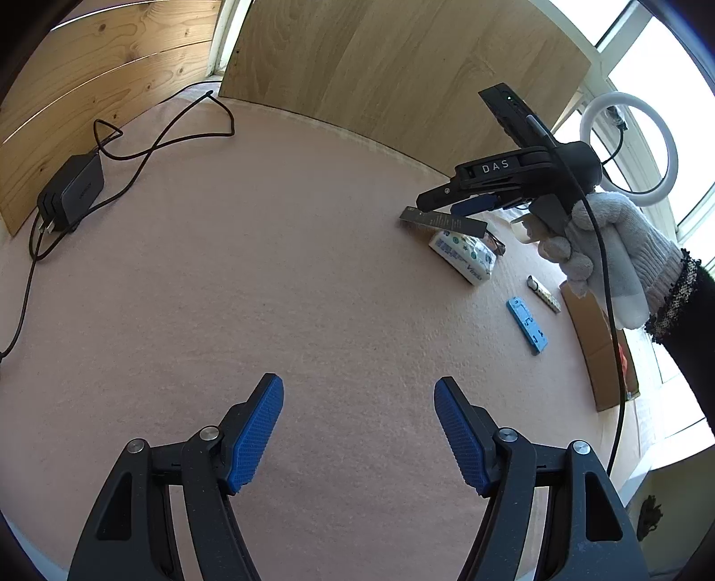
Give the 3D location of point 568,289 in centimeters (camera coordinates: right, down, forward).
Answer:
(39.2, -2.9, 40.6)

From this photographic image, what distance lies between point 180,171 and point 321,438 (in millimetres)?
267

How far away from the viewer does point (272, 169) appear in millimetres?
256

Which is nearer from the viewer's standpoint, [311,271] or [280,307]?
[280,307]

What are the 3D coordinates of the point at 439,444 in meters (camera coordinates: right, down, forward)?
(0.059, 0.103, 0.178)

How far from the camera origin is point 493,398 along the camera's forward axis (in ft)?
0.728

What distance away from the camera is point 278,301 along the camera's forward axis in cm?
18.6

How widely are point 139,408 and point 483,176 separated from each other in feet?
0.926

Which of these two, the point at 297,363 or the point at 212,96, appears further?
the point at 212,96

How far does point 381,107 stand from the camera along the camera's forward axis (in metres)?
0.352

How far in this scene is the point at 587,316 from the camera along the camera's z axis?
35.9 cm

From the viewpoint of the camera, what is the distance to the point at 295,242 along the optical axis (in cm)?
21.9

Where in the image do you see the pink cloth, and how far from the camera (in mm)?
(268, 277), 192 mm

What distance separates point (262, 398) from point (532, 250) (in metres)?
0.535

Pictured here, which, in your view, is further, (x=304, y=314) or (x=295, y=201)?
(x=295, y=201)

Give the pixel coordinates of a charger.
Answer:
[73,190]

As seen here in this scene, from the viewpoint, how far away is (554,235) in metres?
0.197

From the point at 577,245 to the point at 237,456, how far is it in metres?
0.268

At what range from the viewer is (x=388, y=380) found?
19.0 centimetres
